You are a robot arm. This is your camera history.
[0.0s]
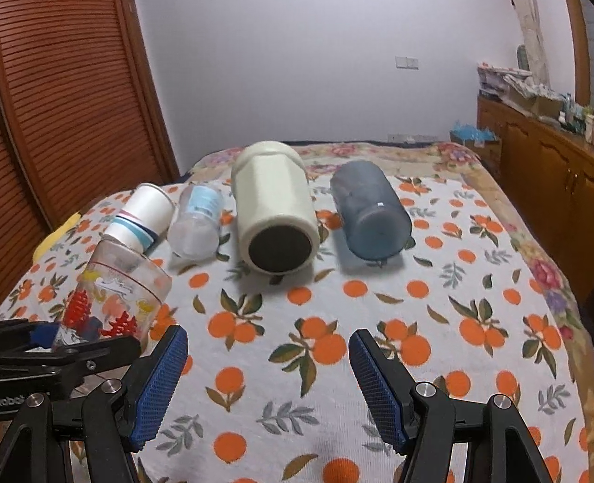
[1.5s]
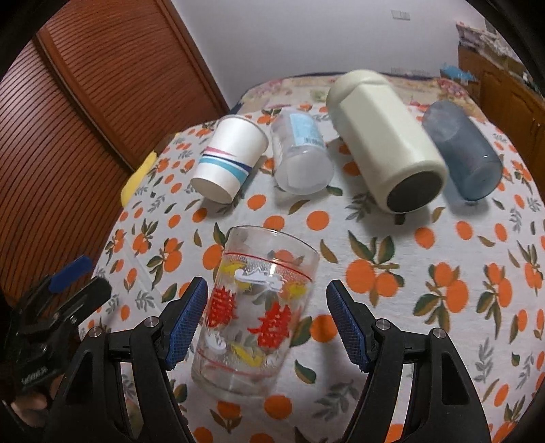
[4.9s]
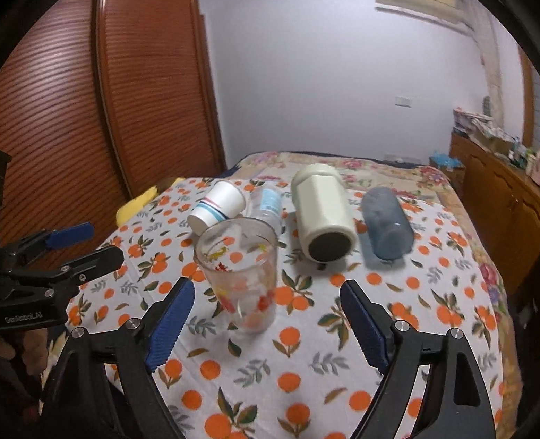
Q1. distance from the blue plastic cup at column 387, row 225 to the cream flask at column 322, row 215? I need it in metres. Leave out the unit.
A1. 0.09

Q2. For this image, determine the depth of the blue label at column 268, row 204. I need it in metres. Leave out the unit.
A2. 0.30

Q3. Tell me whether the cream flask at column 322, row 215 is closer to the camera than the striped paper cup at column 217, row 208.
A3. Yes

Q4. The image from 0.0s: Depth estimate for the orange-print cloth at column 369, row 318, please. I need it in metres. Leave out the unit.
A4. 0.21

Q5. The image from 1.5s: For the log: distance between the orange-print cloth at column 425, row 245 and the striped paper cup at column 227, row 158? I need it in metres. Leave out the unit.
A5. 0.20

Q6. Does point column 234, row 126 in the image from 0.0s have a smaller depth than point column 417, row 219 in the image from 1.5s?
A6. No

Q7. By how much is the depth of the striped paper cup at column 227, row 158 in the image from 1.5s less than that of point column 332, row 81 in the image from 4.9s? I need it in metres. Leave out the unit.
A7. 1.46

